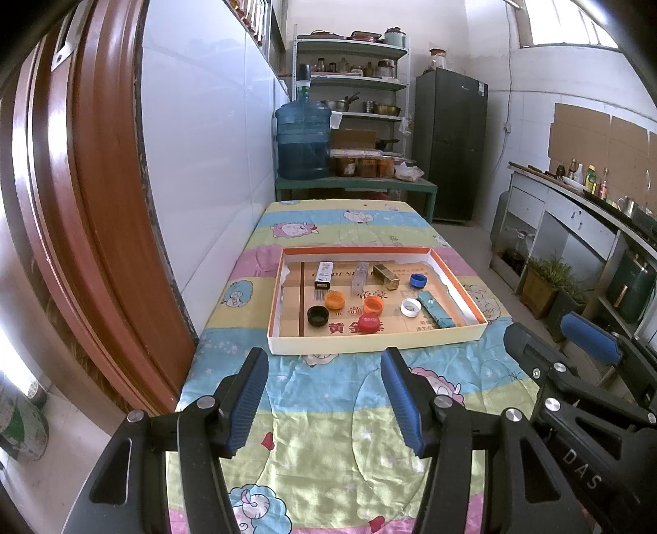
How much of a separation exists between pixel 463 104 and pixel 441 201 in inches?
38.47

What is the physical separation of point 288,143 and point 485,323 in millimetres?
1121

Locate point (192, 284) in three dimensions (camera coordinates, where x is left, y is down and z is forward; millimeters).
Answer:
(181, -5, 310)

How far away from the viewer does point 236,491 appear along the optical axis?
16.3 centimetres

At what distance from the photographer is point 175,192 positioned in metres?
0.253

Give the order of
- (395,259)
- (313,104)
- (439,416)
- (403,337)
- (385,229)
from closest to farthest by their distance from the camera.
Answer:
(439,416)
(403,337)
(395,259)
(385,229)
(313,104)

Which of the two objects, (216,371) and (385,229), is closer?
(216,371)

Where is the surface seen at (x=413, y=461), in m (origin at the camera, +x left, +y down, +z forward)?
(-0.085, 0.169, 0.191)

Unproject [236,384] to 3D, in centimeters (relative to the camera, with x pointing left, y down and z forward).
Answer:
(3.3, 3.6, 8.6)

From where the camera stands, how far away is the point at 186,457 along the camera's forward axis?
0.048 m

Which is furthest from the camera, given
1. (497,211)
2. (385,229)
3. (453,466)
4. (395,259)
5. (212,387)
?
(497,211)

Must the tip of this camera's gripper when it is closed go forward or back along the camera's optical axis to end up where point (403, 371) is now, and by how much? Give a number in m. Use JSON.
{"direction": "back", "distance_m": 0.036}

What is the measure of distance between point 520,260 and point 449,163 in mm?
1119

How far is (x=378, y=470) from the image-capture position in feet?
0.616

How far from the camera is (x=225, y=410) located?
72 millimetres

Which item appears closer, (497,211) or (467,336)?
(467,336)

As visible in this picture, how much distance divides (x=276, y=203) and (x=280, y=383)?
71.1 cm

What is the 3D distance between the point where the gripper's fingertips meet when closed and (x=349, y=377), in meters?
0.167

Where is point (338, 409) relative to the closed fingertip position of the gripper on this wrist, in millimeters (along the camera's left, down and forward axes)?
(-15, 94, 114)

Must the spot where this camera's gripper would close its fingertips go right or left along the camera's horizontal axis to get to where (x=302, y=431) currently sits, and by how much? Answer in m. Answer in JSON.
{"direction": "left", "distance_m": 0.022}

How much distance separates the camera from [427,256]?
0.486 meters

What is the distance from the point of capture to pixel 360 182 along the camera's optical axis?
1122mm

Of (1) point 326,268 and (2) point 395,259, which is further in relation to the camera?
(2) point 395,259

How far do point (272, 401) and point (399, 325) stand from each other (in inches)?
7.99

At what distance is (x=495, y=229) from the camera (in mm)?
1617

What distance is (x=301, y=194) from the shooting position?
187.8 cm

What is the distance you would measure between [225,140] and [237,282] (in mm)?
283
